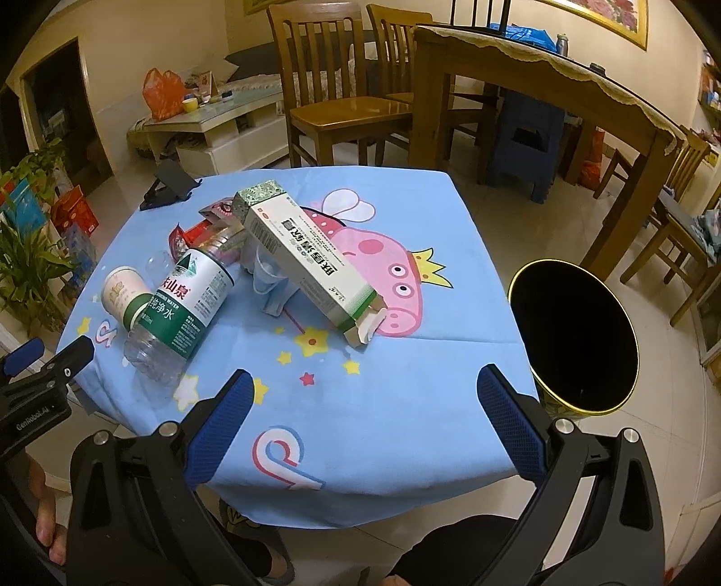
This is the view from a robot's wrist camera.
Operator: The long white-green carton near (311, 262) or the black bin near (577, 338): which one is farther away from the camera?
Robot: The black bin.
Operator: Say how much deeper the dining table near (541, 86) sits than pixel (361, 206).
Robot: 79 mm.
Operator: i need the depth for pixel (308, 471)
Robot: 165 mm.
